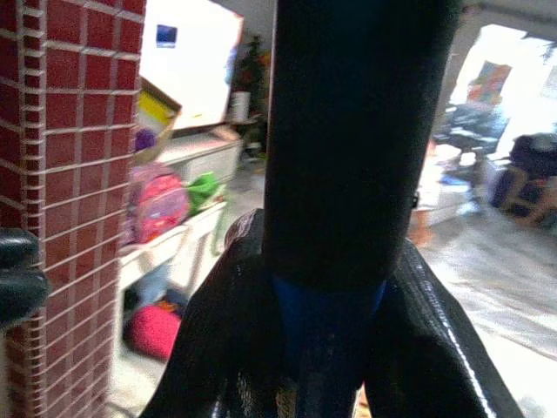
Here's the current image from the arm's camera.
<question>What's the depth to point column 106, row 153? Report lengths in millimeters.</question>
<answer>533 millimeters</answer>
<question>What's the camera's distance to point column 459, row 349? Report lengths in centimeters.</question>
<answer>5.5 centimeters</answer>
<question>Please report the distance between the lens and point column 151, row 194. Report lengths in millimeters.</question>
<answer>856 millimeters</answer>
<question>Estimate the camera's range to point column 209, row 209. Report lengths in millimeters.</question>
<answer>1072 millimeters</answer>
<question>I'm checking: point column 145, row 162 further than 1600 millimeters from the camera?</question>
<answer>No</answer>
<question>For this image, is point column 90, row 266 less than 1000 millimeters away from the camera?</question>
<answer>Yes</answer>
